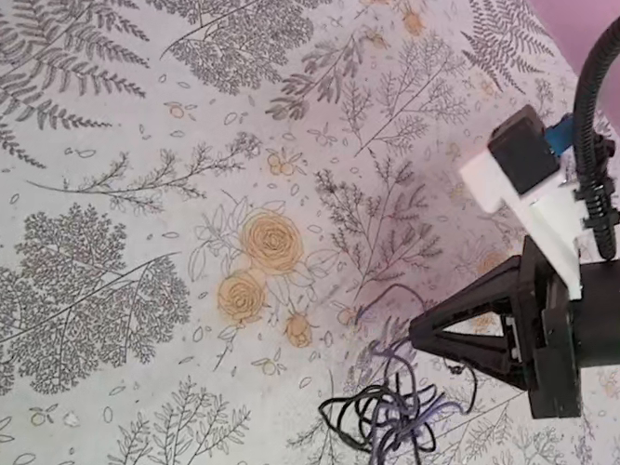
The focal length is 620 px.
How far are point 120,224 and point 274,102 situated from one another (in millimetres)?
131

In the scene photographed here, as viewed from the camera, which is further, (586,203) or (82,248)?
(82,248)

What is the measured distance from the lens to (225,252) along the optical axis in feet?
1.329

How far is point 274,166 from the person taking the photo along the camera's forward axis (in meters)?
0.439

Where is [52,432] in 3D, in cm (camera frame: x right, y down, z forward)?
(-12.1, 9.4, 34.1)

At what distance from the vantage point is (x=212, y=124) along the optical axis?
433mm

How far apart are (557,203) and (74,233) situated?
0.259m

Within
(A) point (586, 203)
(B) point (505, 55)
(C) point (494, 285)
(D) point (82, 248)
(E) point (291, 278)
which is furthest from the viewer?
(B) point (505, 55)

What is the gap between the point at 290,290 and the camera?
41.1 cm

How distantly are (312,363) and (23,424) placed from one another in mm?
150

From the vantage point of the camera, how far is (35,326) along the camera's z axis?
356 millimetres

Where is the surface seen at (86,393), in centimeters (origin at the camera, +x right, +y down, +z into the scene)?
(-10.8, 7.9, 35.2)

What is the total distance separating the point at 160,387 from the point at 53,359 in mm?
51

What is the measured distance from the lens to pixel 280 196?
1.418 ft

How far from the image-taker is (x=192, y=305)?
387 millimetres

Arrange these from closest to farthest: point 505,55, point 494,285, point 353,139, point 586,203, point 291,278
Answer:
point 586,203 → point 494,285 → point 291,278 → point 353,139 → point 505,55

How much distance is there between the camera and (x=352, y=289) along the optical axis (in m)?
0.427

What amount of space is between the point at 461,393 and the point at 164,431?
0.196m

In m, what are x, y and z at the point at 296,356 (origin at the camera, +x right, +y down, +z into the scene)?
(-0.005, 0.073, 0.397)

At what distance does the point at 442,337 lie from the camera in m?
0.372

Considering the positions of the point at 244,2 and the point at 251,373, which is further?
the point at 244,2

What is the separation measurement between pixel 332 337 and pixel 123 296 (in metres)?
0.122

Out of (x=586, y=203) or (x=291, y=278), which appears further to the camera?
(x=291, y=278)
